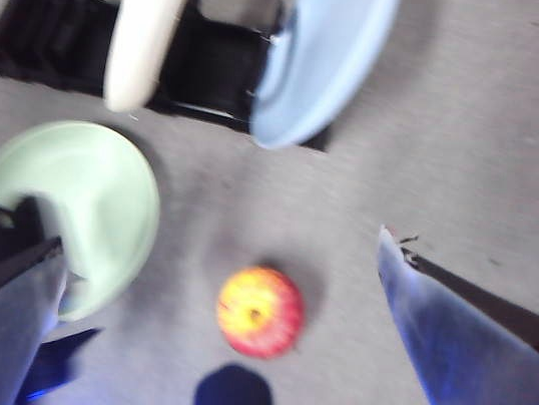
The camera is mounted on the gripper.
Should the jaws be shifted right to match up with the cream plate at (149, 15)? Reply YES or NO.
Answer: NO
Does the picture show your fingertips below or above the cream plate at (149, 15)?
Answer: below
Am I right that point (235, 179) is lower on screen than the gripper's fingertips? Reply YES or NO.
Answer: NO
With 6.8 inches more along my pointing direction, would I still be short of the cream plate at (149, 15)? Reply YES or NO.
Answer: YES
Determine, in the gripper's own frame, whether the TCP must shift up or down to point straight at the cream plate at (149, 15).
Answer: up
